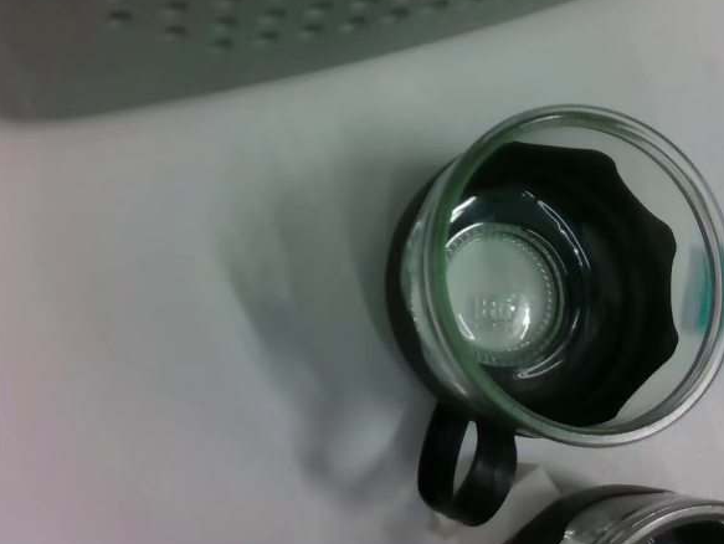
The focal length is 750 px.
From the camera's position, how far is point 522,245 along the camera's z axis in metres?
0.208

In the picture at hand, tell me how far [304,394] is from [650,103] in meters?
0.140

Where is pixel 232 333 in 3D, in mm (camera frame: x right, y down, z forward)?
(-33, 16, 194)

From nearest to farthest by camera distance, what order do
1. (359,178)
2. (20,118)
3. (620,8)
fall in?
(20,118), (359,178), (620,8)

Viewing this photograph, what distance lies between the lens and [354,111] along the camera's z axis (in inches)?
8.33

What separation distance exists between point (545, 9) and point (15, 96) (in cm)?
15.2

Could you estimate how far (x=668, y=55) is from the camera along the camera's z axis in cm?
24.2

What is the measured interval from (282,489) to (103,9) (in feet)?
0.393

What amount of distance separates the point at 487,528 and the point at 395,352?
53mm

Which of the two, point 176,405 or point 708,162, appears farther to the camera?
point 708,162

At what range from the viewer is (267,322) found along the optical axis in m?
0.197

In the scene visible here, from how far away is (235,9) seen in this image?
150 mm

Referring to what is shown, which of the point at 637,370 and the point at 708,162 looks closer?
the point at 637,370

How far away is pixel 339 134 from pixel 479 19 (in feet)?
0.158

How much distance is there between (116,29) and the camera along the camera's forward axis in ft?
0.480

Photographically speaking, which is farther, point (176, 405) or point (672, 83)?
point (672, 83)

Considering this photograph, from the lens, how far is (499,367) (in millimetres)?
202

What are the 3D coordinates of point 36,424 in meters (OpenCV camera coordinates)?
(-0.077, 0.036, 0.179)

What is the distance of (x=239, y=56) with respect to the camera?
0.174m

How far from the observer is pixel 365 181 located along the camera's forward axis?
209 mm

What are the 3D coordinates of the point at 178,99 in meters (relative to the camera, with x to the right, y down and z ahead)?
(-0.048, -0.045, 0.196)

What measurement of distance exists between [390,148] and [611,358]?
0.081 metres

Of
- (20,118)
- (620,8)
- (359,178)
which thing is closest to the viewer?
(20,118)
